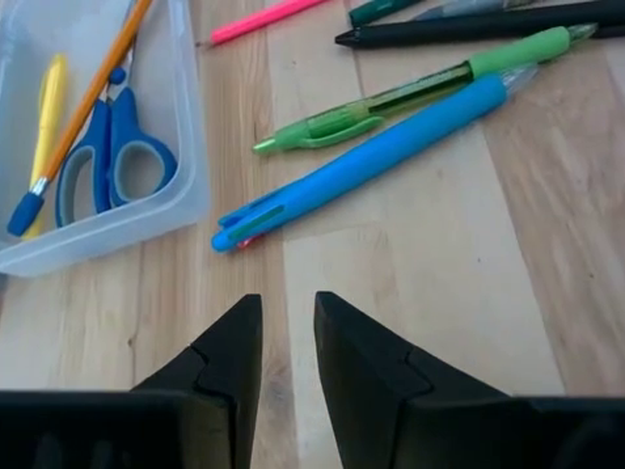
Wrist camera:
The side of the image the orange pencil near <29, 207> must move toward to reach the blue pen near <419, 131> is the right.
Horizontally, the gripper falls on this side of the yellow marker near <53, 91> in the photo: right
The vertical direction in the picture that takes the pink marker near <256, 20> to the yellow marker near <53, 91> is down.
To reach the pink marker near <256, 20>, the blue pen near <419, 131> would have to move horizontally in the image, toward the left.
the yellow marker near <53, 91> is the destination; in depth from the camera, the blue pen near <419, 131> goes farther
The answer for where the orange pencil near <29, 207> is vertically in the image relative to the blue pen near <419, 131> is down.
